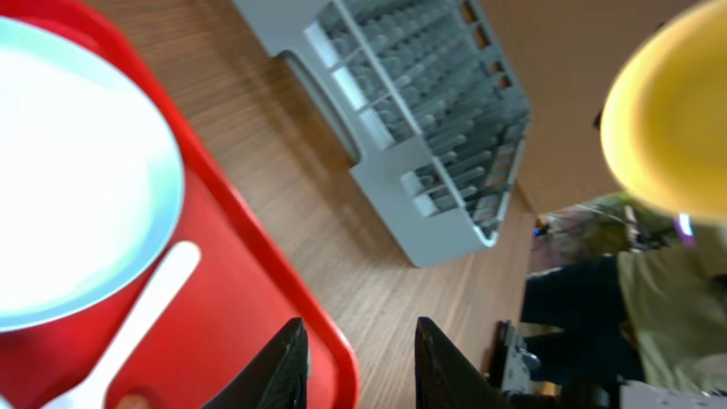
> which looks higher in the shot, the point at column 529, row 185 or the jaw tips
the point at column 529, row 185
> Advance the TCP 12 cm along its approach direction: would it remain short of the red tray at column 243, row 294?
yes
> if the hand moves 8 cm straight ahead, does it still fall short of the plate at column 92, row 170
yes
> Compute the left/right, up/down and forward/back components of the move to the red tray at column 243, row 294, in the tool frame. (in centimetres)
9.8 to the left; 12.7 down; 16.8 forward
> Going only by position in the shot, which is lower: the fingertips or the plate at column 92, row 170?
the fingertips
